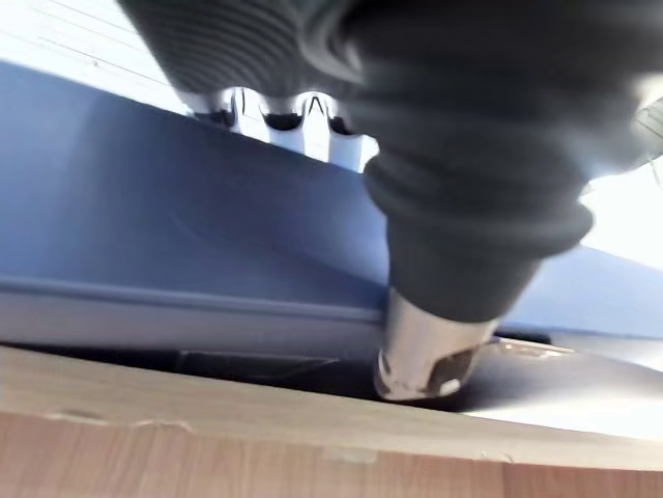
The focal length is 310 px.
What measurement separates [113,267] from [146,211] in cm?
1.5

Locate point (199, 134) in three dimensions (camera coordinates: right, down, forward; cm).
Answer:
(-3.9, -3.4, 8.7)

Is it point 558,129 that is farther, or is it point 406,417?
point 406,417

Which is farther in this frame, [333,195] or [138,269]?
[333,195]

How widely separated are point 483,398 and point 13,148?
0.546 ft

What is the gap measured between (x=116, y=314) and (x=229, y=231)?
2.9 centimetres

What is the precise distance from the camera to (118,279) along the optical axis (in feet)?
0.204

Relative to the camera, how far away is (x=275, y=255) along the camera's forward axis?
77 mm

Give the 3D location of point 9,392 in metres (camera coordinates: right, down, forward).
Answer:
(-0.095, 0.039, 0.088)

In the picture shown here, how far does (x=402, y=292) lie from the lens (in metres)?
0.069

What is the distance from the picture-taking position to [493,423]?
0.127 meters

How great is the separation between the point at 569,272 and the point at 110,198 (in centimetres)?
15.0

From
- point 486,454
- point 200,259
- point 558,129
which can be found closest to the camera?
point 558,129

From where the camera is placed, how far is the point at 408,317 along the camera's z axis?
0.072 m

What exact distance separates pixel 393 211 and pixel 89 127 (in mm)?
76

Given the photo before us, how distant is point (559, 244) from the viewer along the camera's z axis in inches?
2.09

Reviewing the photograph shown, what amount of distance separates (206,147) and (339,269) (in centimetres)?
4.9

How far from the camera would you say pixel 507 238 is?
0.168 feet

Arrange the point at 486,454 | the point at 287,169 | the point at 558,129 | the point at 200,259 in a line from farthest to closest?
the point at 486,454 → the point at 287,169 → the point at 200,259 → the point at 558,129

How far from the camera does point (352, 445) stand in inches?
4.95

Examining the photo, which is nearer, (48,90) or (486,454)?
(48,90)

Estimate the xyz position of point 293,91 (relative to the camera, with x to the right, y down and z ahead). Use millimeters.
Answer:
(-10, -35, 67)

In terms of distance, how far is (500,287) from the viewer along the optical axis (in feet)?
0.200
